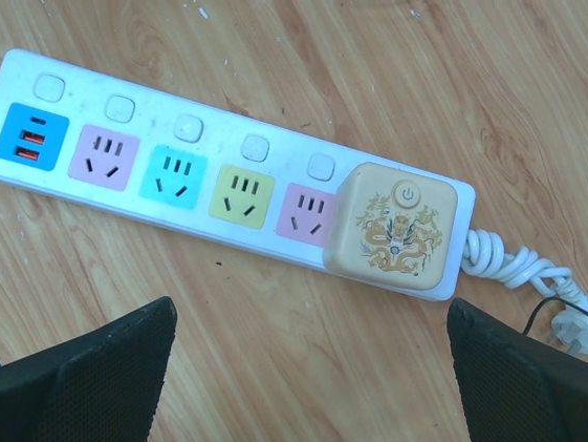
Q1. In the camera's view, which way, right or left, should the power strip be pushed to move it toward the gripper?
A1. right

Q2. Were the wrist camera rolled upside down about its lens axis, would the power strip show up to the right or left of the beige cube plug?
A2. right

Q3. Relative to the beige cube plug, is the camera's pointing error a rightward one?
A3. no

